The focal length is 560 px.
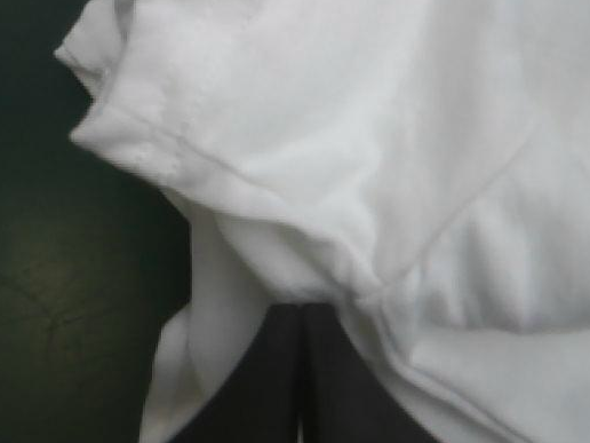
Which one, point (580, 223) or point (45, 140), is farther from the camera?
point (45, 140)

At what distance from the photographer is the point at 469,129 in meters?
0.11

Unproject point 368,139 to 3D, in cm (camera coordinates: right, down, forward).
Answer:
(1.5, -1.7, 11.4)

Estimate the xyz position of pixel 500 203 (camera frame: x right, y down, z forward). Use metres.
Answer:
(0.040, -0.004, 0.111)

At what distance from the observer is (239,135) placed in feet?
0.34

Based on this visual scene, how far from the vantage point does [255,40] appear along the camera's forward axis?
0.10m

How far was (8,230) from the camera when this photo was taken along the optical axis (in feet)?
0.53

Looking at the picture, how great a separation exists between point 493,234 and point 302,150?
41 mm

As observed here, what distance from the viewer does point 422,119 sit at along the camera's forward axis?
11.5 cm

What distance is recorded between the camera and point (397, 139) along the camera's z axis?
0.12m

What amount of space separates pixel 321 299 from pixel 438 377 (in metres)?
0.03

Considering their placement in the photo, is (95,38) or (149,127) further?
(95,38)

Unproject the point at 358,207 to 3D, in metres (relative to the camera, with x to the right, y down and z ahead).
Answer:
(0.013, -0.003, 0.112)

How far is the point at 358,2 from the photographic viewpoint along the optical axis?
111 mm

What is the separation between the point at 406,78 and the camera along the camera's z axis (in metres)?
0.12

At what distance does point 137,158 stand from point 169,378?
0.241ft

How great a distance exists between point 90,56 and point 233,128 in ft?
0.21

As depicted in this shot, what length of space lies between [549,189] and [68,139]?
125mm

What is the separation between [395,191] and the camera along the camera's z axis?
114 millimetres

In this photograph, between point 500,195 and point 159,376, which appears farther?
point 159,376
